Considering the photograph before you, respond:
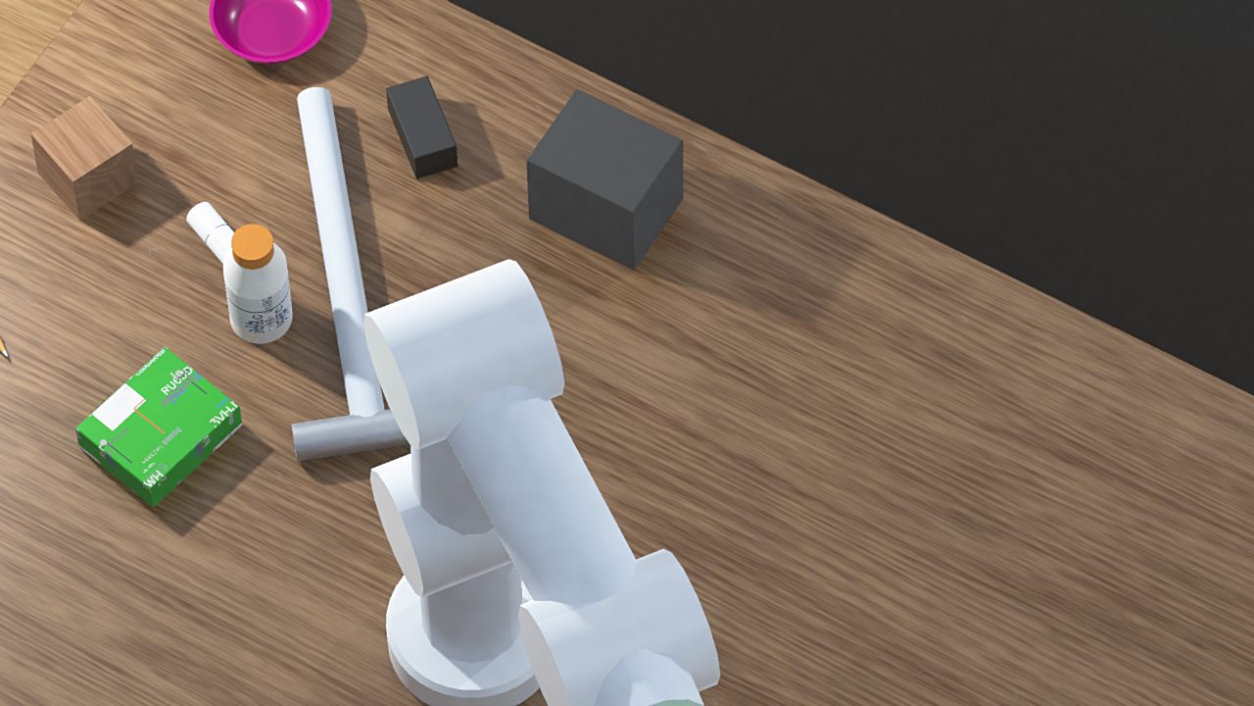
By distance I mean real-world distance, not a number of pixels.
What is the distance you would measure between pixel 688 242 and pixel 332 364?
0.277 m

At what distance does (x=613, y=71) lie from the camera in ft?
16.396

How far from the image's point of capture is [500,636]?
12.922 ft

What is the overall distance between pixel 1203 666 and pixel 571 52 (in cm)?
121.7

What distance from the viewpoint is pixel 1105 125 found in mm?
4635

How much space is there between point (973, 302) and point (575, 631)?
0.661 metres

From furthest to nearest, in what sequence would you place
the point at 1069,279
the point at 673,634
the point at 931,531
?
1. the point at 1069,279
2. the point at 931,531
3. the point at 673,634

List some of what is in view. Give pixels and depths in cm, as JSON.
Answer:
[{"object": "hammer", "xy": [344, 297], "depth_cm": 412.0}, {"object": "box", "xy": [421, 126], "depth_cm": 418.9}]

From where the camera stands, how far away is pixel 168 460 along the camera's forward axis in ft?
13.287

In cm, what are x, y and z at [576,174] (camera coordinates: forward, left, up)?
(410.6, 3.6, 12.9)

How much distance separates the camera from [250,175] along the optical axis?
4.205 m

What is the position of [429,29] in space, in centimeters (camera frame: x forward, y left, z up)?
(426.9, 14.8, 24.2)

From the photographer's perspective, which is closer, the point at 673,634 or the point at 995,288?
the point at 673,634

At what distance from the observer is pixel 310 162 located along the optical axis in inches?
164.86

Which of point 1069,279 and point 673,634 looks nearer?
point 673,634

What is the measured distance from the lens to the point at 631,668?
3.579 meters

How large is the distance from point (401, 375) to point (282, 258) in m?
0.514

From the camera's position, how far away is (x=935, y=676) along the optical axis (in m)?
3.988
